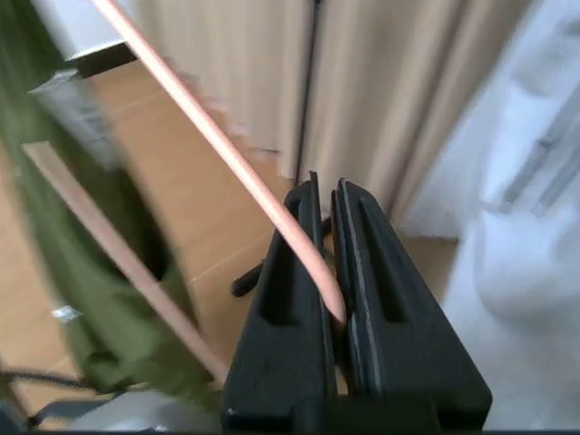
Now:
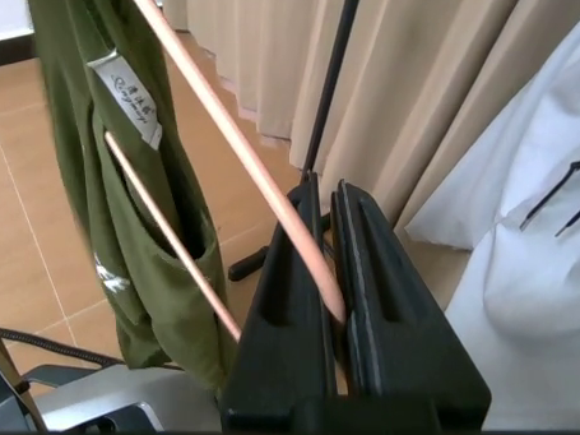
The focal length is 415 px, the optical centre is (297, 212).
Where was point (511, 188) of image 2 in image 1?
[491, 174]
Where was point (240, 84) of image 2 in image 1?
[228, 103]
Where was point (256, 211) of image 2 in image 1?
[253, 224]
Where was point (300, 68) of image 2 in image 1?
[279, 81]
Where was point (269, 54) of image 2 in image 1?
[247, 71]
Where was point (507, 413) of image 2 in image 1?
[514, 396]
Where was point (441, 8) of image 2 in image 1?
[404, 8]
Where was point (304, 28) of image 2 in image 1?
[278, 42]
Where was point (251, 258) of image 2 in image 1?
[254, 271]
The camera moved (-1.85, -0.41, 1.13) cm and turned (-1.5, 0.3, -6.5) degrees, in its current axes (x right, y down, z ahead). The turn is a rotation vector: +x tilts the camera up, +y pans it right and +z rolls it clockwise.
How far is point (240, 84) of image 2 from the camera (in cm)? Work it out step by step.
In image 1: (228, 103)
Lens distortion: small
With the camera's turn undone = (228, 103) rotated by (1.5, -0.3, 6.5) degrees = (239, 84)
Disparity in x = 239 - 240 = -1 px, too small to triangulate
Depth ≈ 132.5 cm
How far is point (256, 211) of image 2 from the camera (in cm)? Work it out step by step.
In image 1: (253, 224)
Lens distortion: small
With the camera's turn undone = (253, 224) rotated by (1.5, -0.3, 6.5) degrees = (250, 208)
Disparity in x = 250 - 256 = -6 px, too small to triangulate
Depth ≈ 123.4 cm
